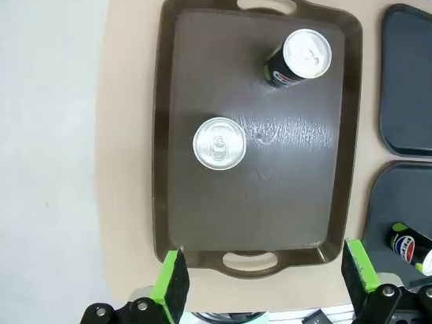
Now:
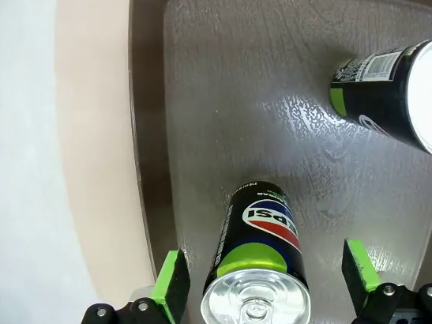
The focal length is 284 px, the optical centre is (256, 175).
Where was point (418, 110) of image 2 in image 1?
[290, 57]
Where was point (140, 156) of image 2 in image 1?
[156, 96]
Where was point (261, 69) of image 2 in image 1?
[227, 56]
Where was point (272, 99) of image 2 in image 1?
[232, 72]
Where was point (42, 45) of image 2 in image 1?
[95, 29]
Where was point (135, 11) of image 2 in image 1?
[163, 18]
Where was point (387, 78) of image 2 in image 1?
[280, 48]
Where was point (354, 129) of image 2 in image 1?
[279, 92]
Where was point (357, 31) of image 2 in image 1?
[282, 38]
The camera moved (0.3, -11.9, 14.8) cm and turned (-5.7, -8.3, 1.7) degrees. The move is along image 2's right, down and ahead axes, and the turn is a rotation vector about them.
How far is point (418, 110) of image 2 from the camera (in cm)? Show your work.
Match in image 1: (290, 57)
Lens distortion: too large to triangulate
Estimated depth ≈ 9.8 cm
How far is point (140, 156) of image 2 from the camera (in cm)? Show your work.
Match in image 1: (156, 96)
Lens distortion: too large to triangulate
Estimated depth ≈ 19.8 cm
